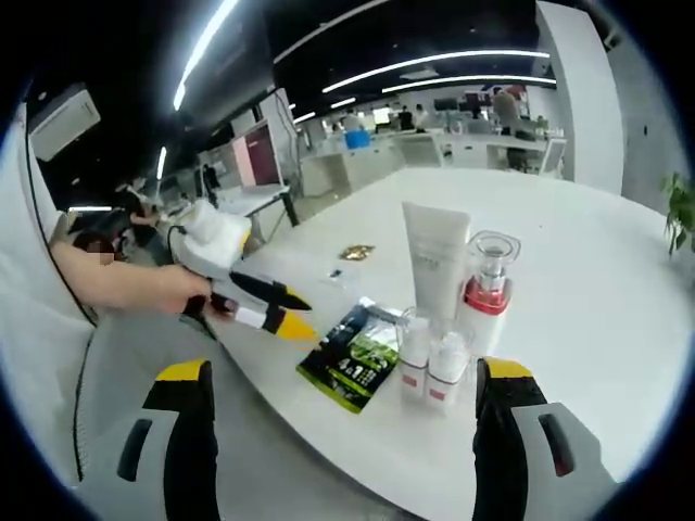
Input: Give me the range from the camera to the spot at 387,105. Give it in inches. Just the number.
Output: 163.4
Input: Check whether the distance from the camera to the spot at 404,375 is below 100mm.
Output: No.
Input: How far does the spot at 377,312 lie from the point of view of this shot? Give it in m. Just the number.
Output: 0.341
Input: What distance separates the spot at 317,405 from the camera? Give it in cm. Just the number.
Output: 23.2
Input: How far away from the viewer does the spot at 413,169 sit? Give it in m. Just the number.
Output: 1.097
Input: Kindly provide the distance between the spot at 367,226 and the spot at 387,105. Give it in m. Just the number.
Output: 4.931
